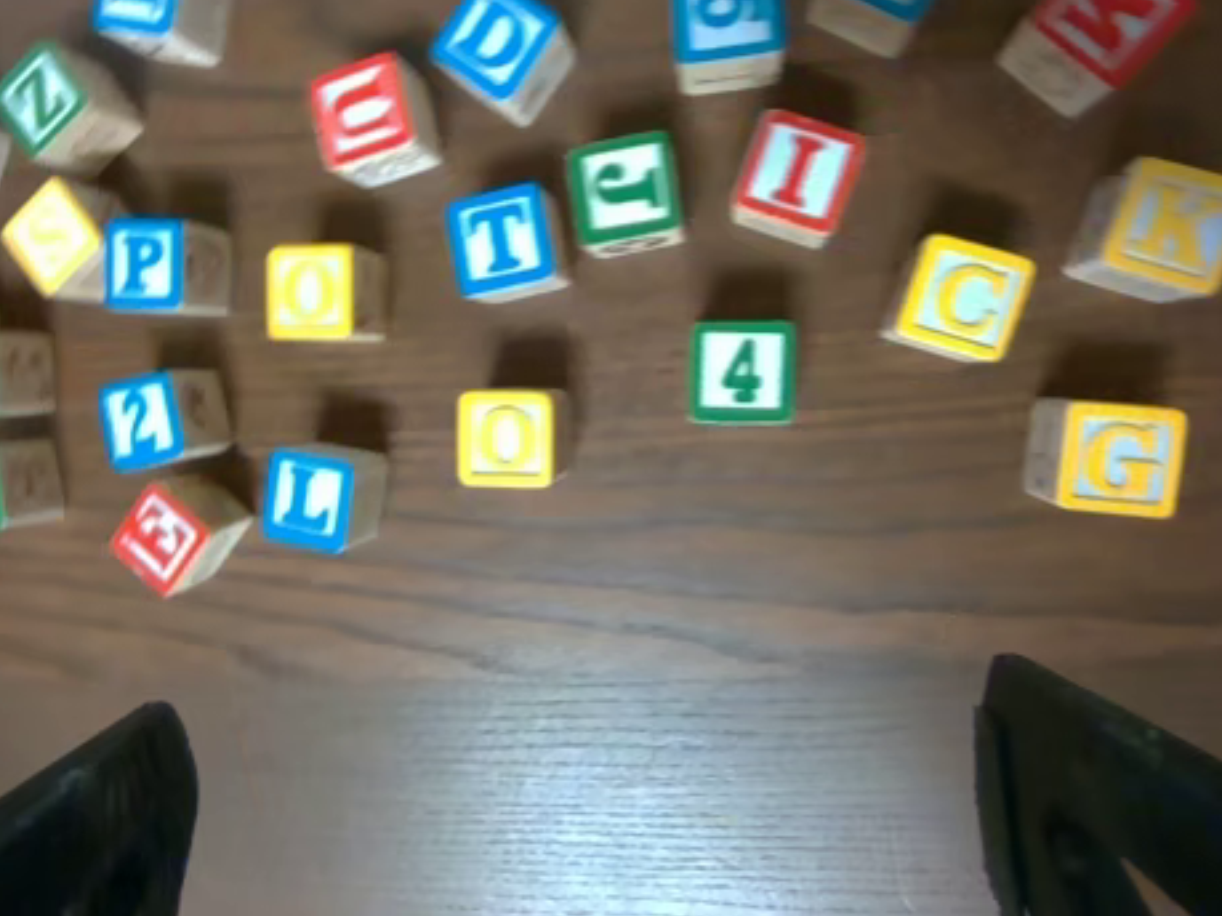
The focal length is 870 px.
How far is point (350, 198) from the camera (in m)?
0.308
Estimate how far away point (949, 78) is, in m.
0.266
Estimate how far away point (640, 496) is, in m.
0.295
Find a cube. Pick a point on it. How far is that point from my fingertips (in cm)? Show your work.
Where the fingertips would meet: pixel (556, 755), depth: about 9.5 cm
Cube: pixel (741, 350), depth: about 25.6 cm
Forward = object depth - fingertip depth = 25.6 - 9.5 = 16.1 cm
Right of the fingertips: about 5.4 cm
Down from the fingertips: about -6.1 cm
Distance = sqrt(forward^2 + right^2 + down^2) = sqrt(16.1^2 + 5.4^2 + (-6.1)^2) = 18.0 cm
